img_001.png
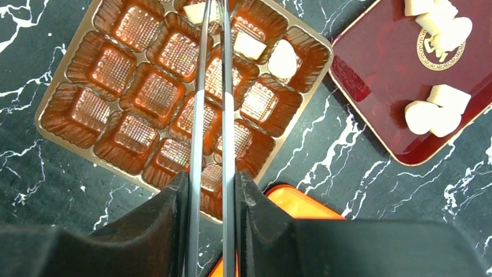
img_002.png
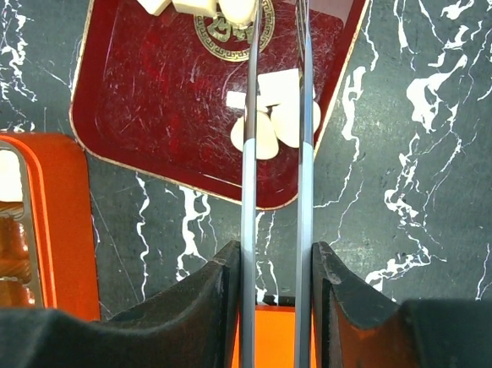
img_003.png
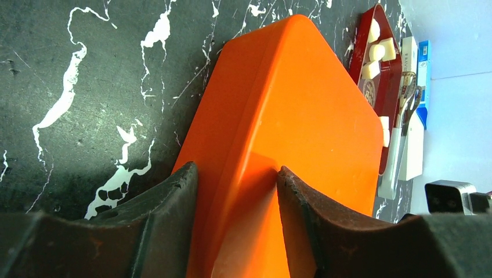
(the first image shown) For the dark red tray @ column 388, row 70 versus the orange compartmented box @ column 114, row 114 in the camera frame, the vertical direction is up.
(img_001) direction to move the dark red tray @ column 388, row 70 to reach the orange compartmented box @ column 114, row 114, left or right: left
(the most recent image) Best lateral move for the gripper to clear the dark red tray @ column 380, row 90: left.
